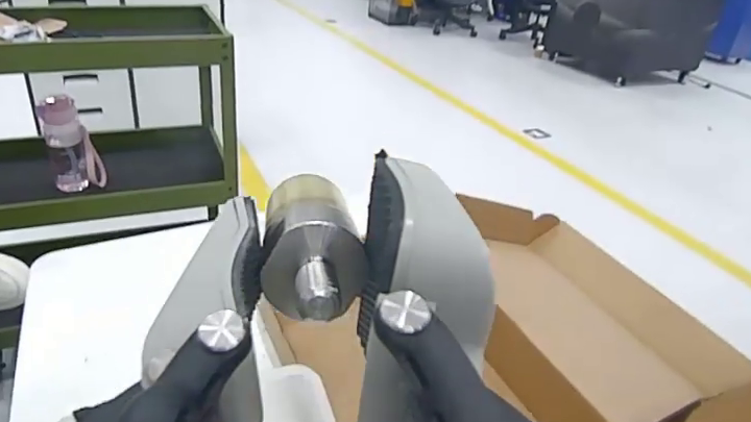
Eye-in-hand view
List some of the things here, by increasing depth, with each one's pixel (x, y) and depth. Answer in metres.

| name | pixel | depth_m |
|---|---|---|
| pink water bottle | [76, 164] | 1.109 |
| white drawer cabinet | [103, 99] | 1.937 |

